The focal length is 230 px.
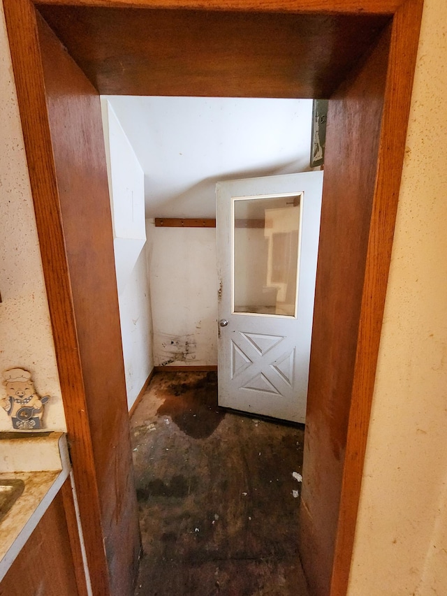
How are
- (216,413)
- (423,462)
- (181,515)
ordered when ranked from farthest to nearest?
1. (216,413)
2. (181,515)
3. (423,462)

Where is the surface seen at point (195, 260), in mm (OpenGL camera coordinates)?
(-302, 403, -2449)

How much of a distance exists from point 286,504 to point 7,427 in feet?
4.35

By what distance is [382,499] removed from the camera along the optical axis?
1.78 feet

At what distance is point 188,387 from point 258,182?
6.38 ft

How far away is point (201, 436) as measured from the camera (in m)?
1.67

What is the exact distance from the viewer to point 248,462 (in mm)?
1449

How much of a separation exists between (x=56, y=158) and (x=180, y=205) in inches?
68.3

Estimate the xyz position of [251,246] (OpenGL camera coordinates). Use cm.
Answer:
(21, 38, -170)

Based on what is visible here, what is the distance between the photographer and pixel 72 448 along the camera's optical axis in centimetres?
55

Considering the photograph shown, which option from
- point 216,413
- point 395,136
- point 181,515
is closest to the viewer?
point 395,136

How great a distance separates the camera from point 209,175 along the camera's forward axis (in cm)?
159

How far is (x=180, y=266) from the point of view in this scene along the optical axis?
8.07ft

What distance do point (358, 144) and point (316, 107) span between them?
0.53 m

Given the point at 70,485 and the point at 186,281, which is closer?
the point at 70,485

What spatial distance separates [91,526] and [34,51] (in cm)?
103

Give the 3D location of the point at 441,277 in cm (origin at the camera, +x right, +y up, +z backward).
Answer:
(42, 4, -44)

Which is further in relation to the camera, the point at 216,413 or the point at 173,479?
the point at 216,413

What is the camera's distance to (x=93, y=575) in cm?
62

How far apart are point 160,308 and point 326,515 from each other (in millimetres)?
2194

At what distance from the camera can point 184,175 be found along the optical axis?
1.53 metres

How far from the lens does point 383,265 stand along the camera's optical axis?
447 millimetres

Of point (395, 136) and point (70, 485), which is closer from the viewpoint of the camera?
point (395, 136)
